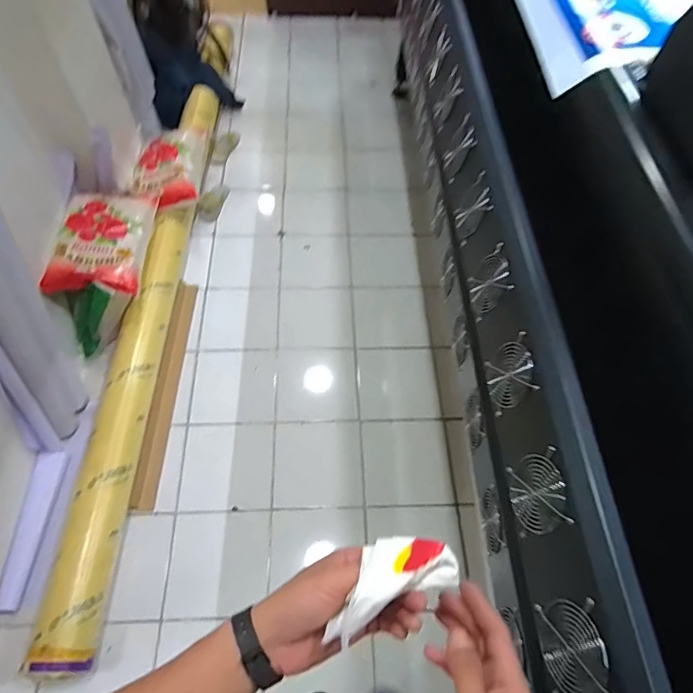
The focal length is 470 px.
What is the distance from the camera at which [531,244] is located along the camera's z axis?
867 millimetres

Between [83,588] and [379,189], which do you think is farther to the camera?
[379,189]

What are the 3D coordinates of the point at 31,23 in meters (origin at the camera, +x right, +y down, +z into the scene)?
(-0.957, -0.978, 1.450)

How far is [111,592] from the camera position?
53.26 inches

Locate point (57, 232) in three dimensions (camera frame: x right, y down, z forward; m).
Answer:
(-1.122, -0.442, 1.818)

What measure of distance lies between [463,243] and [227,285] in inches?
49.88

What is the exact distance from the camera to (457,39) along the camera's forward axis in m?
1.28

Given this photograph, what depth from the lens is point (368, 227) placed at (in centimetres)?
233.7

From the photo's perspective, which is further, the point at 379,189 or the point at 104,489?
the point at 379,189

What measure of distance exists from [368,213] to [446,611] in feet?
6.91

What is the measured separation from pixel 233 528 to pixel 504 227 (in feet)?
3.94

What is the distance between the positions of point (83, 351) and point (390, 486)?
123.3cm

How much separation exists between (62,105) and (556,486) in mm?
1919

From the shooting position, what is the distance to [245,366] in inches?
70.44

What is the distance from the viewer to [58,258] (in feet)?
5.26

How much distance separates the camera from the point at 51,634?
3.824 feet

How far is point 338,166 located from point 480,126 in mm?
1671

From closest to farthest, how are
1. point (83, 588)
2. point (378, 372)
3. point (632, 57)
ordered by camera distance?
point (632, 57) → point (83, 588) → point (378, 372)

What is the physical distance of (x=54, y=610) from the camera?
1.18 m

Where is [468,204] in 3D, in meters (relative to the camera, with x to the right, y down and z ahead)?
(0.274, -0.317, 1.064)

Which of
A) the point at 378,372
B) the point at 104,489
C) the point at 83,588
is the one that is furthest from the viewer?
the point at 378,372

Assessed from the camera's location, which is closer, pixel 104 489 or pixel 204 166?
pixel 104 489

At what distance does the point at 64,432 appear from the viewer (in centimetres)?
158.3
